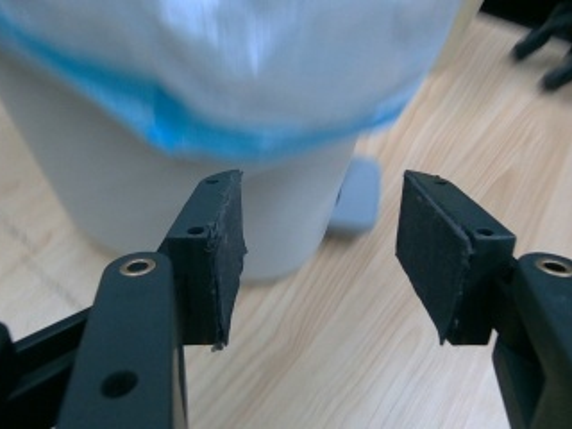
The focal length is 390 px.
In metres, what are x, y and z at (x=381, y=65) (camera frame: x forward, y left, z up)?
(0.112, -0.028, 0.044)

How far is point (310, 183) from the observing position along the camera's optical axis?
18.6cm

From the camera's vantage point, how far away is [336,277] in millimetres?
261

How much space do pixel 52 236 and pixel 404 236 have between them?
244mm

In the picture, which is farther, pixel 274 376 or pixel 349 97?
pixel 274 376

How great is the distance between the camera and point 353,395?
0.213 m

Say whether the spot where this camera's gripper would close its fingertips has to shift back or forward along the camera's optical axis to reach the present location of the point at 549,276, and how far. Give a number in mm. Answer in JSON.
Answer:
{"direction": "back", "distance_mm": 43}

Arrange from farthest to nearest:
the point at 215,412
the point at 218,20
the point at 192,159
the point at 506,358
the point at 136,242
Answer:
the point at 136,242, the point at 215,412, the point at 192,159, the point at 218,20, the point at 506,358

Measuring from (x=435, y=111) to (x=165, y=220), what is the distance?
31.4 centimetres

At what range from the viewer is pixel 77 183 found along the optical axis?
0.202 m

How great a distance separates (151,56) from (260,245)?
0.131 m

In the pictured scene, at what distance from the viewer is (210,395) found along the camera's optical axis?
20.8 cm

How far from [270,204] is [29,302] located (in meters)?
0.164

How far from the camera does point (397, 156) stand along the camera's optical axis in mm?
347

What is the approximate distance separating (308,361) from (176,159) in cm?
13.6

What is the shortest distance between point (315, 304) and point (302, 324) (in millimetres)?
16

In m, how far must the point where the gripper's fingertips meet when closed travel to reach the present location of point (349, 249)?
0.170

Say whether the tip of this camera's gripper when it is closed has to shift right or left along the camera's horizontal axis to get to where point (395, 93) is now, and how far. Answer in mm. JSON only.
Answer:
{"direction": "right", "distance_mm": 25}

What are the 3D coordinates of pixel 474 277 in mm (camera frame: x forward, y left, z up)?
(79, -39, -13)

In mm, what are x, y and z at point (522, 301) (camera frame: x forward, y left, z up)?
(68, -42, -16)

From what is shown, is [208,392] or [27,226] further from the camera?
[27,226]

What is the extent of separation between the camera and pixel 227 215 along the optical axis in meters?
0.096

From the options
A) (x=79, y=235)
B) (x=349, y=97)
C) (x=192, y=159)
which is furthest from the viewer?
(x=79, y=235)

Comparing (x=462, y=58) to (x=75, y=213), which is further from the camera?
(x=462, y=58)

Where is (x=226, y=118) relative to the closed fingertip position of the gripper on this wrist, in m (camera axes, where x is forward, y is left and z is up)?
(0.001, 0.030, 0.030)

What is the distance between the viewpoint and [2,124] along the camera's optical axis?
33.2 cm

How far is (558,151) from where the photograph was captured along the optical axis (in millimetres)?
374
